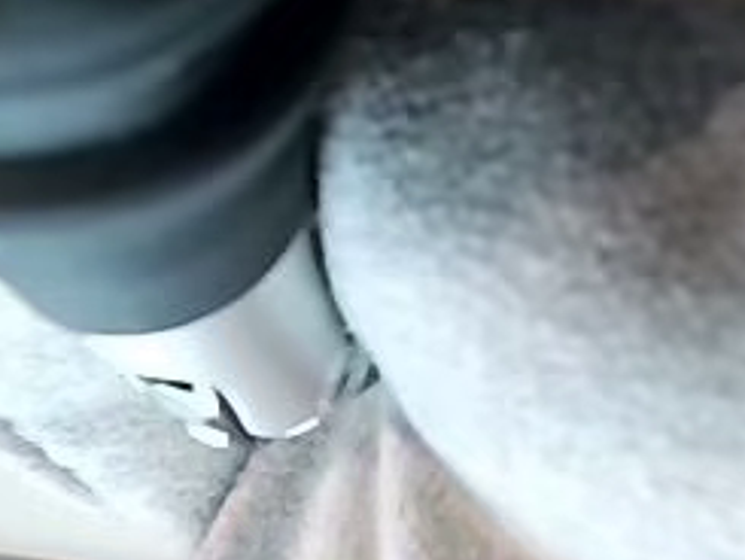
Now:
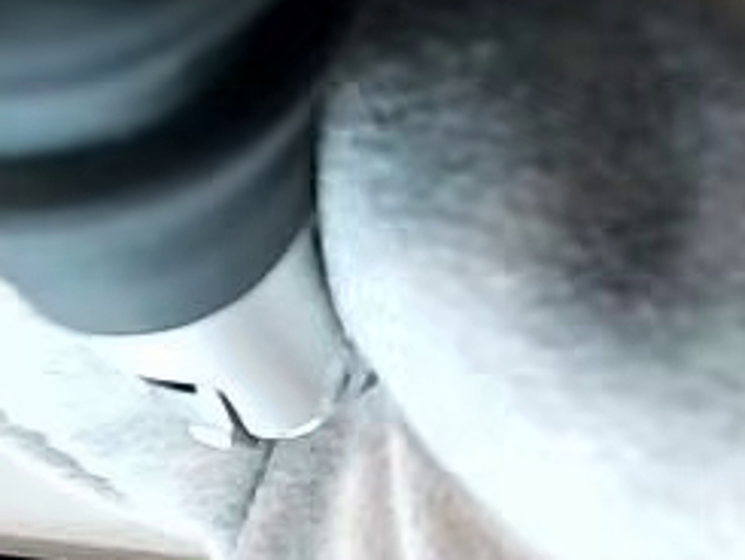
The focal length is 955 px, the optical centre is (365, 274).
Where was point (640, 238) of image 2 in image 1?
moved
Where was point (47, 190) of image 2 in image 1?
on the gripper
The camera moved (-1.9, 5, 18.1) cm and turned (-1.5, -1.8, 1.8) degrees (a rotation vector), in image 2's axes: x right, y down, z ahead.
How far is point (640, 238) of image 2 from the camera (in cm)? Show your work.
Same point in image 1: it moved, so can't triangulate
Depth ≈ 7.2 cm
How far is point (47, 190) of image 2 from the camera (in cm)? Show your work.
Same point in image 1: it moves with the camera, so can't triangulate
Depth ≈ 7.0 cm
